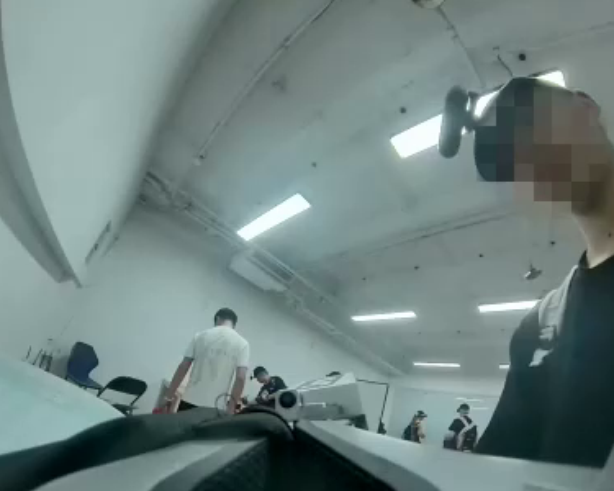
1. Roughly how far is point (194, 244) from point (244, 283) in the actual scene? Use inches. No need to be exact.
around 47 inches
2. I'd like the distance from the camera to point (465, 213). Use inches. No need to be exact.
around 120 inches
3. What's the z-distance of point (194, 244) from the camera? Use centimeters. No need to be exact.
around 406 centimeters
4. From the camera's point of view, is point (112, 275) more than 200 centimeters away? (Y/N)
Y
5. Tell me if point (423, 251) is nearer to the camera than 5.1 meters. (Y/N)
Y
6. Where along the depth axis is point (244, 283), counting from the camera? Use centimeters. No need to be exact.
around 451 centimeters
